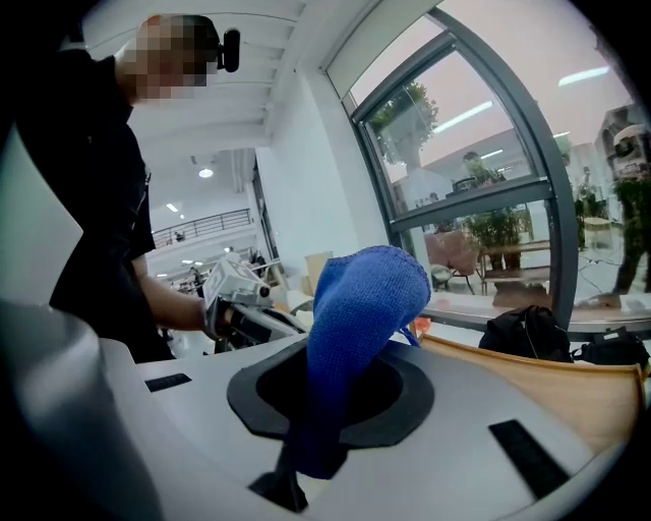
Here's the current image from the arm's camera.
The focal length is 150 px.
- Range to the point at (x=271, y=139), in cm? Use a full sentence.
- The estimated depth of the point at (x=271, y=139) from the camera is 163.5 cm.
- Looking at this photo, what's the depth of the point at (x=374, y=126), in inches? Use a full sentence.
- The point at (x=374, y=126) appears at a camera distance of 32.6 in.
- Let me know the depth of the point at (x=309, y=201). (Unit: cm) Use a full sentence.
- In this image, the depth of the point at (x=309, y=201) is roughly 120.7 cm.
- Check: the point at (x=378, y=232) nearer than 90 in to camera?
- yes
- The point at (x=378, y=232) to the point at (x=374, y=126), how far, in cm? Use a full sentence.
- The segment joining the point at (x=378, y=232) and the point at (x=374, y=126) has a length of 73.4 cm.
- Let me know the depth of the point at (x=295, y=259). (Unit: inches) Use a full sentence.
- The point at (x=295, y=259) lies at roughly 79.8 in from the camera.
